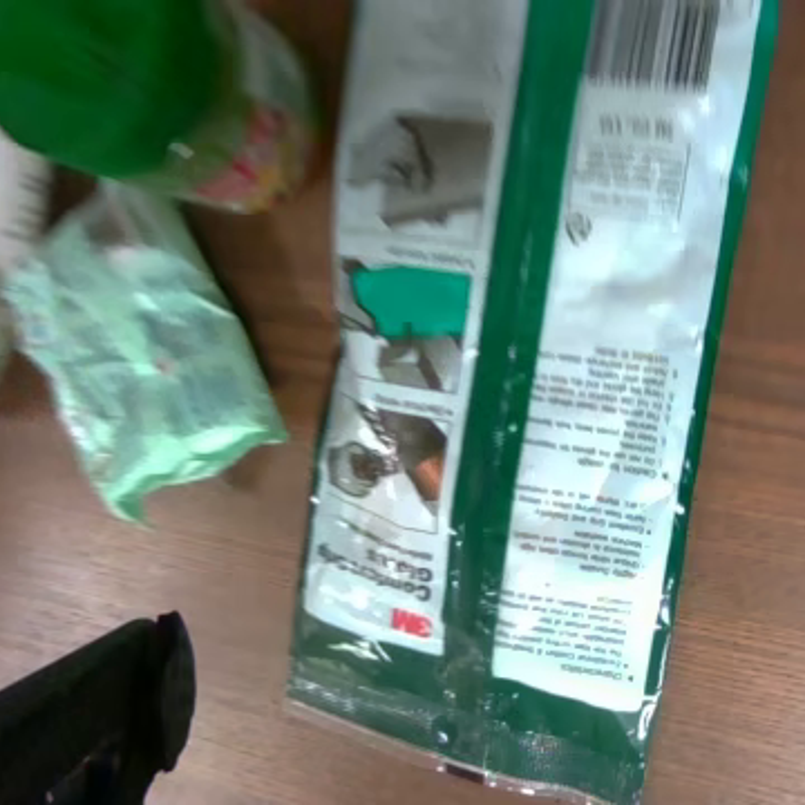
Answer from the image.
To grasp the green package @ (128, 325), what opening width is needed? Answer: Around 6.8 cm across.
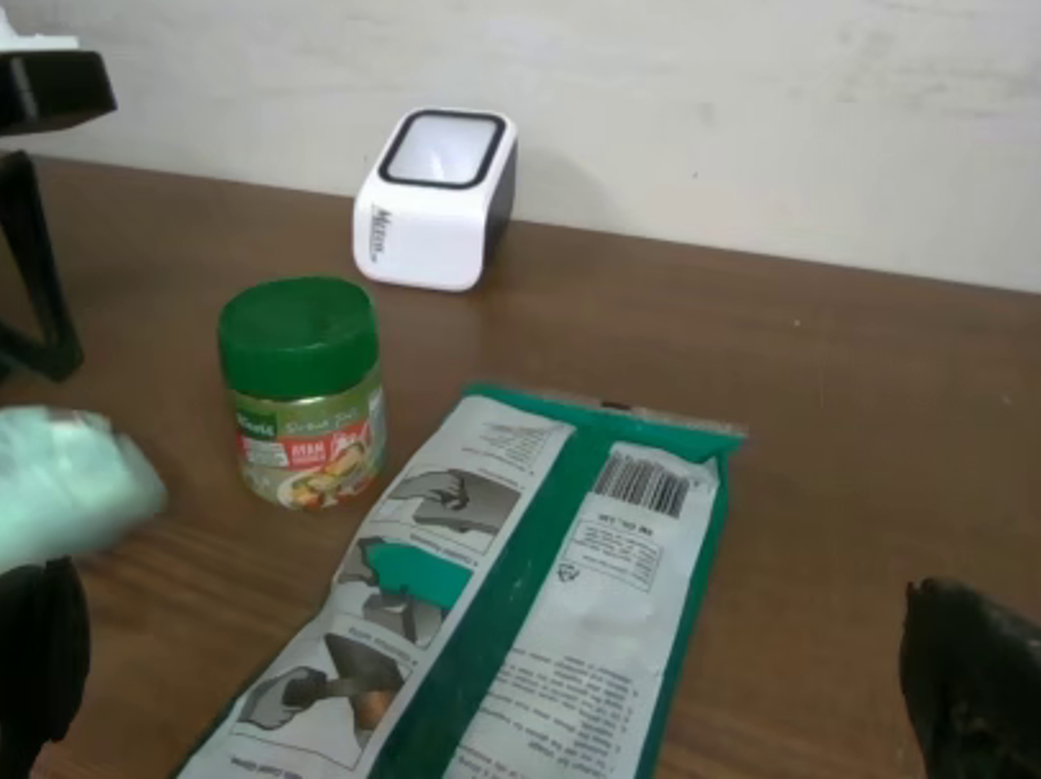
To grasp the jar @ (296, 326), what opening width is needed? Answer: Around 6.1 cm across.
